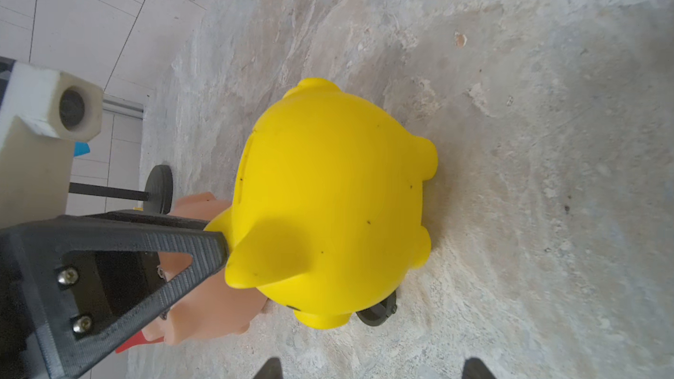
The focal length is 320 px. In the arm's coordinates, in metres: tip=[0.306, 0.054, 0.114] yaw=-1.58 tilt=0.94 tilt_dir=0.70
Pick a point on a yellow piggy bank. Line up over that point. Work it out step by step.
Yellow piggy bank: at (327, 237)
Where the gripper would land: (501, 323)
Gap right in the image ≈ -0.041 m
Gap up in the image ≈ 0.040 m
Image right, in the arm's axes = (cos(yaw), sin(yaw)) = (cos(-1.58), sin(-1.58)) = (-0.009, -1.000)
Image up, in the arm's axes = (-sin(yaw), cos(yaw)) = (1.000, -0.009)
Move = gap right × image right + gap up × image up = -0.041 × (-0.009, -1.000) + 0.040 × (1.000, -0.009) = (0.040, 0.041) m
Target = tip + move = (0.306, 0.054) + (0.040, 0.041) = (0.346, 0.095) m
Length of the move = √(0.040² + 0.041²) = 0.057 m
Lined up to begin with (within 0.02 m)? 0.057 ≥ 0.02, so no
